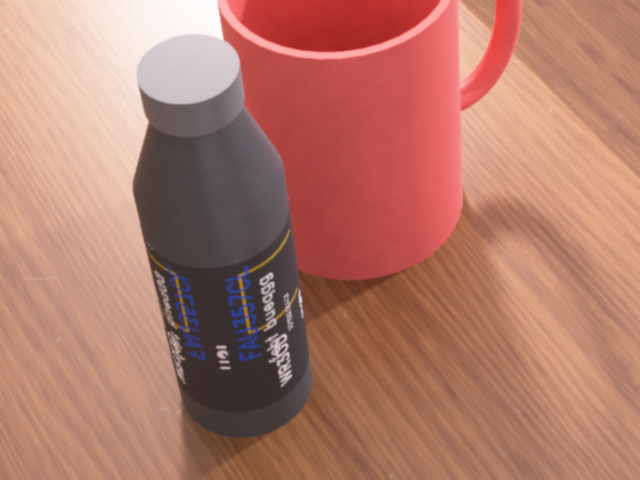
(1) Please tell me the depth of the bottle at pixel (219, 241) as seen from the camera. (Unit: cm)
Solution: About 49.8 cm
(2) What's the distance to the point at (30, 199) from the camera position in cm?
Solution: About 65.8 cm
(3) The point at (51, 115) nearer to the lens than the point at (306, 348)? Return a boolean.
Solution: False
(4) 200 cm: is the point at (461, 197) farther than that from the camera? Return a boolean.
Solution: False
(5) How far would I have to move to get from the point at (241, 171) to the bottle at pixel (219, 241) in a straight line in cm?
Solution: About 2.3 cm
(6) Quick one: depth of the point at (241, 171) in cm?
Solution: About 49.0 cm
